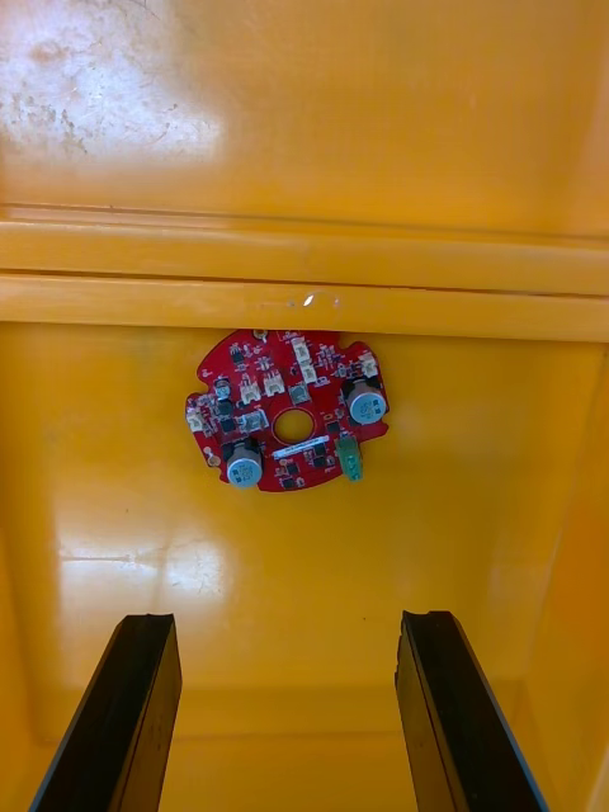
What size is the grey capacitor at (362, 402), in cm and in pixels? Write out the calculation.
Physical span ≈ 1.8 cm
Edges: (349, 394), (383, 416)
Apparent span = √((383 − 349)² + (416 − 394)²) = 40 px
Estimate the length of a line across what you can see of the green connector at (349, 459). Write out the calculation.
Physical span ≈ 2.0 cm
Edges: (345, 438), (354, 480)
Apparent span = √((354 − 345)² + (480 − 438)²) = 43 px
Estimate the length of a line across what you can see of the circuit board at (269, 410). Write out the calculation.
Physical span ≈ 8.9 cm
Edges: (185, 409), (383, 413)
Apparent span = √((383 − 185)² + (413 − 409)²) = 198 px
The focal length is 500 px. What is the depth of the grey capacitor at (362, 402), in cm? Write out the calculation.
Distance = focal length × physical span ÷ apparent span = 500 × 1.8 ÷ 40 = 22.5 cm
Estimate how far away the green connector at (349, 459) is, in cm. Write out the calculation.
Distance = focal length × physical span ÷ apparent span = 500 × 2.0 ÷ 43 = 23.3 cm
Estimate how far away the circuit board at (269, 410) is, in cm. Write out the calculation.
Distance = focal length × physical span ÷ apparent span = 500 × 8.9 ÷ 198 = 22.5 cm
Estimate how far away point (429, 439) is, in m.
0.253
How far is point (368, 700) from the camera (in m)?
0.309
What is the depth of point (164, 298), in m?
0.160
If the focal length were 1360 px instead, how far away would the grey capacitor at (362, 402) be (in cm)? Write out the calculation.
Distance = focal length × physical span ÷ apparent span = 1360 × 1.8 ÷ 40 = 61.2 cm
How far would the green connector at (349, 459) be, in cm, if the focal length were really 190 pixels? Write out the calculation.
Distance = focal length × physical span ÷ apparent span = 190 × 2.0 ÷ 43 = 8.8 cm
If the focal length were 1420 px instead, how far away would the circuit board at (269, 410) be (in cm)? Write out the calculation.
Distance = focal length × physical span ÷ apparent span = 1420 × 8.9 ÷ 198 = 63.8 cm
